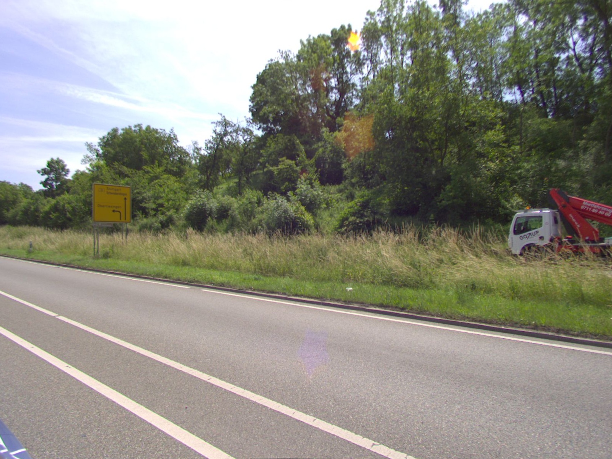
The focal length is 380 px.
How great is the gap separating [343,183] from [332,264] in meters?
30.2

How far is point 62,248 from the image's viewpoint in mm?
25312

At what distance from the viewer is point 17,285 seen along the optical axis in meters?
11.3

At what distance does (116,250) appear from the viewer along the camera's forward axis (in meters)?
19.4

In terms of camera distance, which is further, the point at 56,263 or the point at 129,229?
the point at 129,229

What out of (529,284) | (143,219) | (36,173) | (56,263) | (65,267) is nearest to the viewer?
(529,284)

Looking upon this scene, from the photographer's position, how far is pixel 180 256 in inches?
608

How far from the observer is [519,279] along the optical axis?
7.67m

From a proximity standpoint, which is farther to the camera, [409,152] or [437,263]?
[409,152]

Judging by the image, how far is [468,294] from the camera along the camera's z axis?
7038 millimetres

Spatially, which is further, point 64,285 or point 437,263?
point 64,285

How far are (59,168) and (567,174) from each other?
84.3m

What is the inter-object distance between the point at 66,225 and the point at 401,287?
177 ft

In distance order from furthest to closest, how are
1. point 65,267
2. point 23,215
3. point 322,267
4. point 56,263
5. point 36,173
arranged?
point 36,173, point 23,215, point 56,263, point 65,267, point 322,267

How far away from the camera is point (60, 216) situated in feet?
173

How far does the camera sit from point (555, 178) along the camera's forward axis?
2854cm

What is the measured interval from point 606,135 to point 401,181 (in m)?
16.9

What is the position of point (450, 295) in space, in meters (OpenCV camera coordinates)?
(2.87, 1.27, 7.74)

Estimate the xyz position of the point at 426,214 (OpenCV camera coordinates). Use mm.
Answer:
(7989, -948, 25648)

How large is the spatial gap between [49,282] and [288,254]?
314 inches

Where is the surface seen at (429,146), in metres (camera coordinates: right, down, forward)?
(9.43, -6.20, 29.64)

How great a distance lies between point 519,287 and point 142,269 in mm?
12096

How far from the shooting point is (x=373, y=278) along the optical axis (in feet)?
31.7
